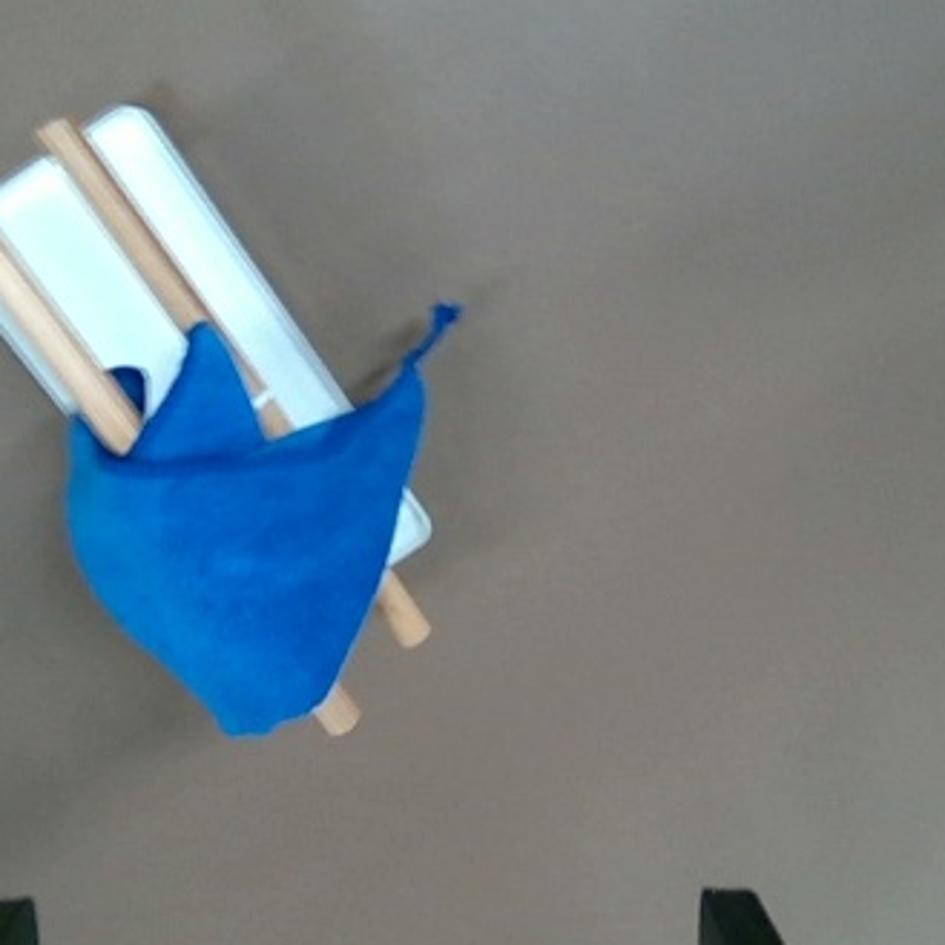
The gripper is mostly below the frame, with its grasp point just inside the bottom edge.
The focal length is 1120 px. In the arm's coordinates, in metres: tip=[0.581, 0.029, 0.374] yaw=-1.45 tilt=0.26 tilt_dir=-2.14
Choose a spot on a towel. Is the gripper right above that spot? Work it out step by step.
Towel: pixel (242, 544)
Going straight down, the gripper lands at: (278, 504)
Offset right in the picture ~ -0.014 m
Offset up in the picture ~ -0.012 m
Picture right, in the arm's axes = (cos(yaw), sin(yaw)) = (cos(-1.45), sin(-1.45)) = (0.121, -0.993)
Picture up, in the arm's axes = (-sin(yaw), cos(yaw)) = (0.993, 0.121)
Move = offset right * picture right + offset up * picture up = -0.014 * (0.121, -0.993) + (-0.012) * (0.993, 0.121) = (-0.014, 0.012) m
Target = tip + move = (0.581, 0.029) + (-0.014, 0.012) = (0.567, 0.041) m
Length of the move = sqrt((-0.014)**2 + 0.012**2) = 0.018 m
Lined up (within 0.02 m)? 0.018 < 0.02, so yes
